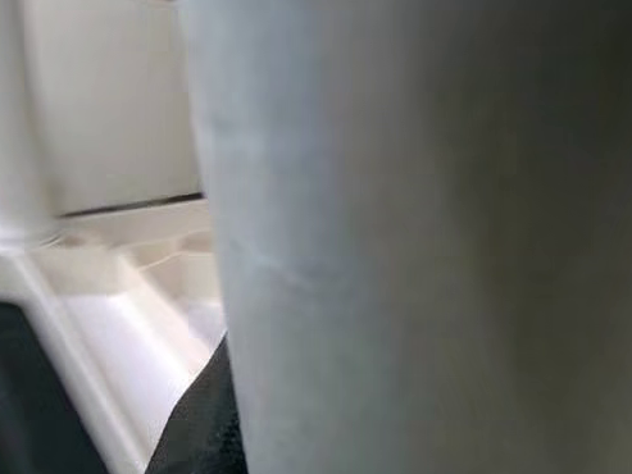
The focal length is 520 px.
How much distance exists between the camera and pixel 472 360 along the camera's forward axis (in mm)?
47

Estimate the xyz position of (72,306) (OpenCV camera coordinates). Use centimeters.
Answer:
(-13.8, 4.0, 30.5)

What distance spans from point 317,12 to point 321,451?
44 mm

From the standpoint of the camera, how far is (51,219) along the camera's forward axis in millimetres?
344

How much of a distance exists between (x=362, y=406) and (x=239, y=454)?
2.2cm

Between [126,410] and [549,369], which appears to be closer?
[549,369]

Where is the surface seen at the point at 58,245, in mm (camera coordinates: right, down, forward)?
(-161, 5, 337)

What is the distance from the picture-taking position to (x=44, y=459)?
0.242 meters

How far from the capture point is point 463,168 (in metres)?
0.040

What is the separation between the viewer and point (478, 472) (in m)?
0.053

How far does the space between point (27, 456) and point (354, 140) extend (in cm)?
26.3

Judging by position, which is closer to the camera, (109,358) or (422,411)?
(422,411)

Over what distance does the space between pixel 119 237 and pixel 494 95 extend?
1.134 feet

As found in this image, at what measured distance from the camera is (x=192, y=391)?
74mm

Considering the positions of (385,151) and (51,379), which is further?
(51,379)

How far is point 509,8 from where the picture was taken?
35 millimetres

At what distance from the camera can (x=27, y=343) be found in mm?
305

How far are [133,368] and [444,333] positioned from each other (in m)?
0.248

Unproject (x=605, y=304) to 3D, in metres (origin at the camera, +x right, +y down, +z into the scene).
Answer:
(0.026, 0.006, 0.046)

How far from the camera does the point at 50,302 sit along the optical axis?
302 millimetres
